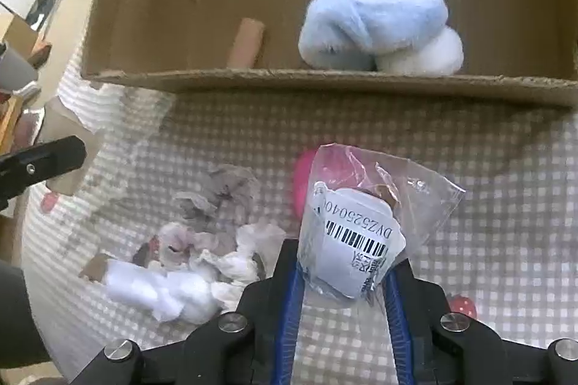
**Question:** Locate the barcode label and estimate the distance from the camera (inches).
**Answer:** x=360, y=223, 3.9 inches

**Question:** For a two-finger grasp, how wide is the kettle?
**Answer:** This photo doesn't show any kettle.

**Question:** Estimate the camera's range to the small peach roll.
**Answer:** 10.1 inches.

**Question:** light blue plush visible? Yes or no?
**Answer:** Yes.

